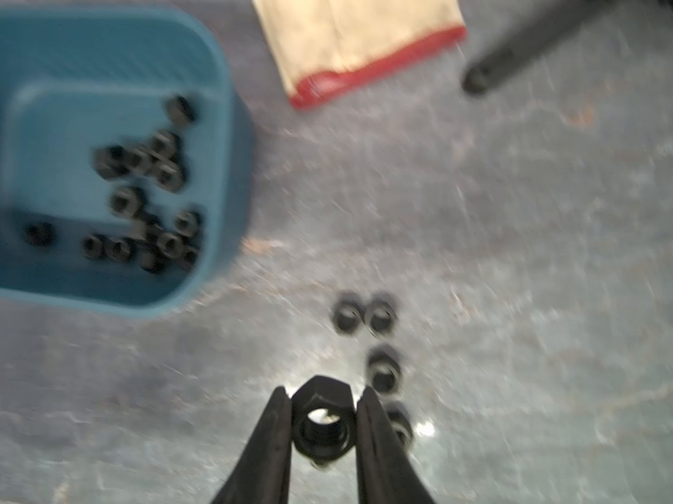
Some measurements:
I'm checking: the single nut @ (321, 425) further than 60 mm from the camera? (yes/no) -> yes
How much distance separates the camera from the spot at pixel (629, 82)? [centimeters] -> That's 19.5 cm.
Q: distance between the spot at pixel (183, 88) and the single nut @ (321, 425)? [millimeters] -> Straight line: 238 mm.
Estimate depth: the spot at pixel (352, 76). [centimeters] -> Looks like 19.5 cm.
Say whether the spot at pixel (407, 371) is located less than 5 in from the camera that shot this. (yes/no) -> no
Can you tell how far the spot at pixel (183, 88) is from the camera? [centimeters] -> Somewhere near 21.0 cm.
